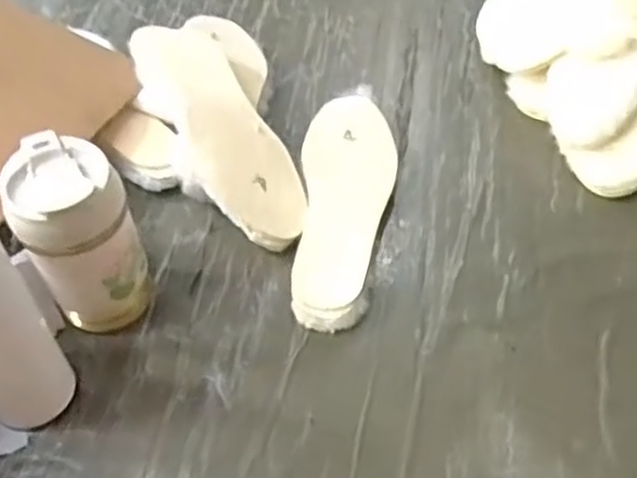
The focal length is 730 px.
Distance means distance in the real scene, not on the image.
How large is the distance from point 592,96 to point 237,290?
37.5 cm

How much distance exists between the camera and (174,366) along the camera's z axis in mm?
593

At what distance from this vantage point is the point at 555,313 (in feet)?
1.995

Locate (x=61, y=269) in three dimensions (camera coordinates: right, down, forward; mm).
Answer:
(-191, 23, 549)

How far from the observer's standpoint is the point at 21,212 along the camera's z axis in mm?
509

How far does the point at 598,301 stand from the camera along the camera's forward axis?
61.3cm

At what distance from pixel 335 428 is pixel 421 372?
84 mm

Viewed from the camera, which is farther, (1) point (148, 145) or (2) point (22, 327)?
(1) point (148, 145)

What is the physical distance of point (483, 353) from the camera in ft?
1.941

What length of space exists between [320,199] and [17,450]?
325mm

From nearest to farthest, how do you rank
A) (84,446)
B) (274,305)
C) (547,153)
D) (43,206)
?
(43,206), (84,446), (274,305), (547,153)

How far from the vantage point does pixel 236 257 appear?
2.174 feet

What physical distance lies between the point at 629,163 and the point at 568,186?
0.059 metres

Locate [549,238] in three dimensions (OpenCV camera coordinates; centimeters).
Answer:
(21.0, 0.0, 66.1)

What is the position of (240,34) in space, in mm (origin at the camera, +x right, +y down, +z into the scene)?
(-85, -224, 815)

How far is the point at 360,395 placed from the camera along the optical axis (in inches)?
22.57

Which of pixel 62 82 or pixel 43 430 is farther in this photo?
pixel 62 82

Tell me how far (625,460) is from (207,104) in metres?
0.466

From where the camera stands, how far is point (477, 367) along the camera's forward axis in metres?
0.585

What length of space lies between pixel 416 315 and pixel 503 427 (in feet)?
0.382

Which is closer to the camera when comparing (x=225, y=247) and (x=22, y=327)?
(x=22, y=327)

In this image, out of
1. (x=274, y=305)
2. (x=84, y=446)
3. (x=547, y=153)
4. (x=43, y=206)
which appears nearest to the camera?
(x=43, y=206)

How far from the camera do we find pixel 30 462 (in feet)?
1.805
